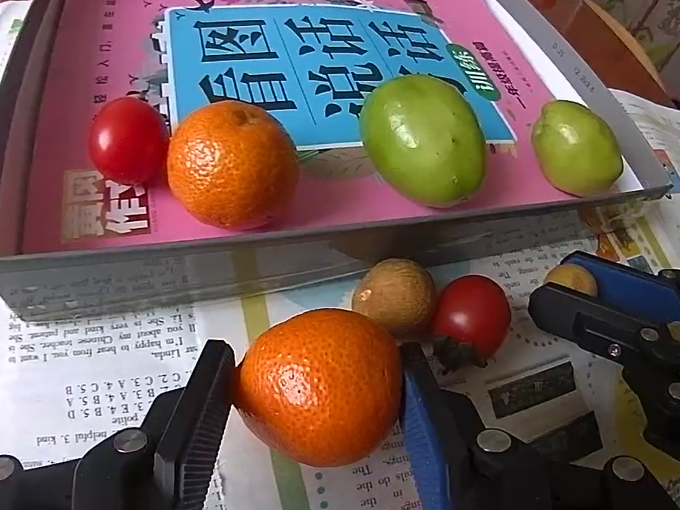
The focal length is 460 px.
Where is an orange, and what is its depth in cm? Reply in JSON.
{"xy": [320, 378], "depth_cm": 9.8}
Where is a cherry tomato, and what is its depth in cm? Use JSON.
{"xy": [126, 137], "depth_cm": 13.6}
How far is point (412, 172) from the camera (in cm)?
15.7
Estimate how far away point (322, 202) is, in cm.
16.9
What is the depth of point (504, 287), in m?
0.178
